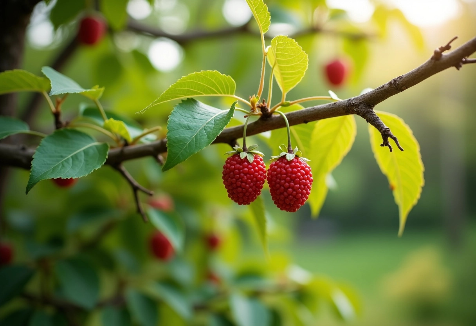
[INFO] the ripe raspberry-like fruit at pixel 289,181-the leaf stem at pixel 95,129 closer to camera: the ripe raspberry-like fruit
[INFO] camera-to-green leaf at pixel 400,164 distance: 237 millimetres
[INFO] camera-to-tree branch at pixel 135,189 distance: 250 millimetres
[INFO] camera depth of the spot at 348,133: 243 millimetres
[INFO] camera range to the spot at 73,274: 369 millimetres
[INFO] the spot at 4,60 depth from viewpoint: 323 millimetres
